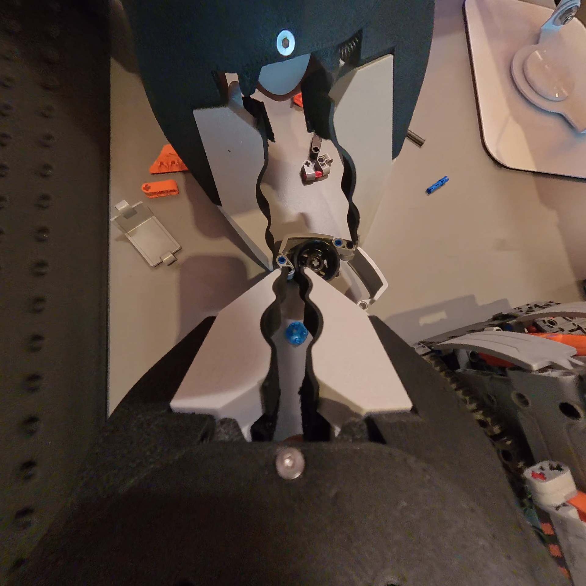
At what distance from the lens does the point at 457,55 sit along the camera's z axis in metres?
0.26

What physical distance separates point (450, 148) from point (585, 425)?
0.25 m

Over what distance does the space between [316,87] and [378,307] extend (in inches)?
5.78

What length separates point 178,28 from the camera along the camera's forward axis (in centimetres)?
7.3

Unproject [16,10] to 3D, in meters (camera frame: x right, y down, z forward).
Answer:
(-0.194, -0.198, 0.172)

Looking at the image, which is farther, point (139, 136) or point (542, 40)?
point (542, 40)

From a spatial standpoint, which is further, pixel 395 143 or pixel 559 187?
pixel 559 187

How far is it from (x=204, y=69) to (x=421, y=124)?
0.24 metres

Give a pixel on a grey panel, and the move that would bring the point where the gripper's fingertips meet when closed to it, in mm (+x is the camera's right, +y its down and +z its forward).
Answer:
[146,233], offset (-106, -28, 24)

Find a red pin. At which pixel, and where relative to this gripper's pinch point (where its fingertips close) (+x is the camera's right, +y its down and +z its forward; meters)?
(319,175), offset (0.022, -0.083, 0.053)

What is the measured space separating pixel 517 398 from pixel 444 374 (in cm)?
3.7

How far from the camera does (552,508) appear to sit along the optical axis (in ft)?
0.28

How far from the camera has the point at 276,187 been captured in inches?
7.96

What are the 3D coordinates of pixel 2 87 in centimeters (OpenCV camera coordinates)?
(-19.0, -13.5, 16.1)

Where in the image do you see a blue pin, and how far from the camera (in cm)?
[437, 184], 22.2 cm

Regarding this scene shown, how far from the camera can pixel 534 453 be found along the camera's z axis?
0.10 meters

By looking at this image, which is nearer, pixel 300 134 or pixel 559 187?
pixel 300 134

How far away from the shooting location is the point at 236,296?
0.592ft

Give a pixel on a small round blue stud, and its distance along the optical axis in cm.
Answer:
(295, 332), 17.7 cm

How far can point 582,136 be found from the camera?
0.26m

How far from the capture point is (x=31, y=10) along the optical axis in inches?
6.87
